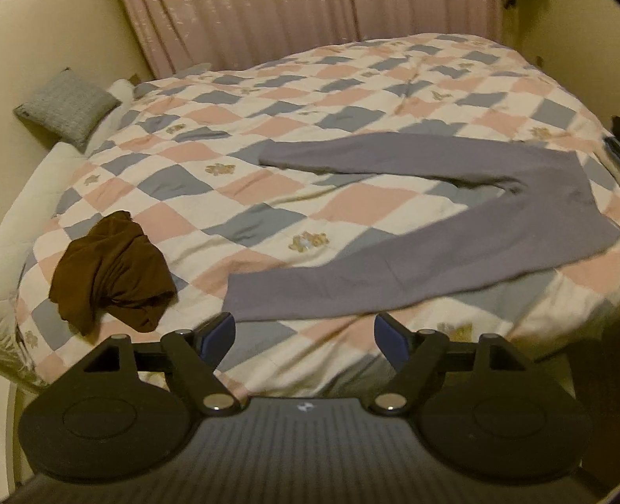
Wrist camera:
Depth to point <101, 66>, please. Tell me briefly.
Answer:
Around 45.5 in.
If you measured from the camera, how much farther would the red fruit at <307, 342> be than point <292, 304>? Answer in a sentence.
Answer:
This photo doesn't show any red fruit.
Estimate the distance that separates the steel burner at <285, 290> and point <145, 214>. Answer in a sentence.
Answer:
I don't see a steel burner.
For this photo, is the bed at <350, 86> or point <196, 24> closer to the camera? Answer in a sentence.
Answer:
It looks like the bed at <350, 86> is nearer.
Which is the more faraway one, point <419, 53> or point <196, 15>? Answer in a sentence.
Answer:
Point <196, 15> is the farther one.
